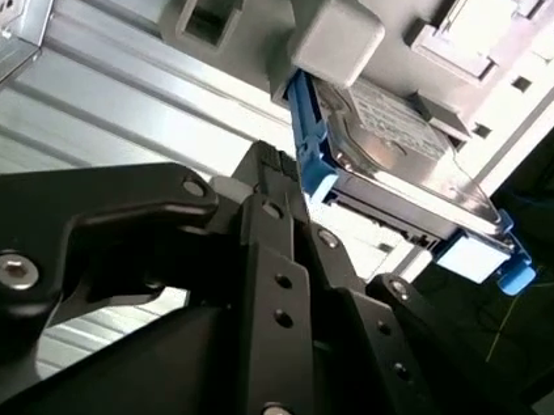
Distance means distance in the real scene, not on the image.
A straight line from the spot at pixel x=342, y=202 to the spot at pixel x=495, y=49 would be 18 cm long.
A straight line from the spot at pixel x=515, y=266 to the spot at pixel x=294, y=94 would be 15 cm long.
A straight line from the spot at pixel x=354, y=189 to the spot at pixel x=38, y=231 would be 16 cm long.
